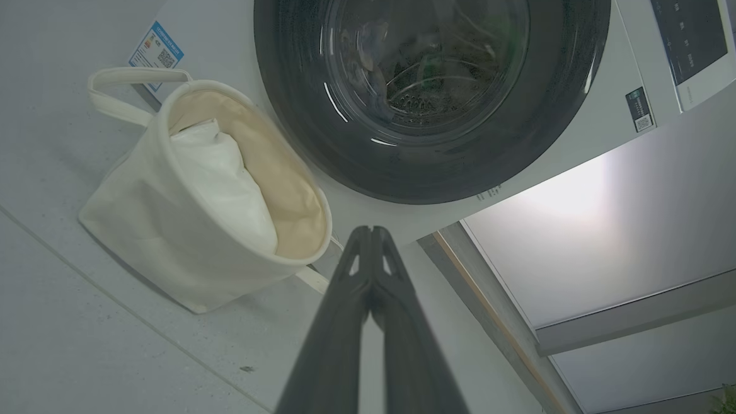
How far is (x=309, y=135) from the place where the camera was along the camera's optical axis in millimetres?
533

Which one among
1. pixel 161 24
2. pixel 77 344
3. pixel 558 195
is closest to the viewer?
pixel 77 344

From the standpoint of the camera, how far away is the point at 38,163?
1.413 feet

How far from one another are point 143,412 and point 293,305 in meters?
0.316

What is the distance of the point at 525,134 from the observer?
0.464 m

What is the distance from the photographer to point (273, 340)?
61.4cm

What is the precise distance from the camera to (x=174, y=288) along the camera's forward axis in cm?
47.5

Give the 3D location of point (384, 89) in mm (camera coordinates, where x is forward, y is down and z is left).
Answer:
(590, -225, -31)

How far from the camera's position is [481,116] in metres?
0.492

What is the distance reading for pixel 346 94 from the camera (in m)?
0.546

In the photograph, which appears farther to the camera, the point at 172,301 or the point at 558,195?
the point at 558,195

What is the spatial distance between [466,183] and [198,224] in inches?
15.72

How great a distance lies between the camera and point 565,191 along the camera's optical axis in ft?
5.136

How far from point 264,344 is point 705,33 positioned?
33.18 inches

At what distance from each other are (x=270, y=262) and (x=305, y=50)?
326 mm

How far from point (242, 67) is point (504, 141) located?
454 millimetres

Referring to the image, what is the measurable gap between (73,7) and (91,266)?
53.1 centimetres

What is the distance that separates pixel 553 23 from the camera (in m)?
0.392

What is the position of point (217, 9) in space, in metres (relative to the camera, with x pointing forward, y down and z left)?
(0.492, -0.319, 0.244)

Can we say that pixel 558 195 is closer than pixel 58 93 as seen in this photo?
No

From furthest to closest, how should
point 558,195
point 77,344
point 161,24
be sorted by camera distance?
point 558,195
point 161,24
point 77,344

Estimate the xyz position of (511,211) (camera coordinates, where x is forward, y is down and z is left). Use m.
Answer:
(1.699, 0.025, -0.792)

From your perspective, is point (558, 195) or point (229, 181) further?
point (558, 195)
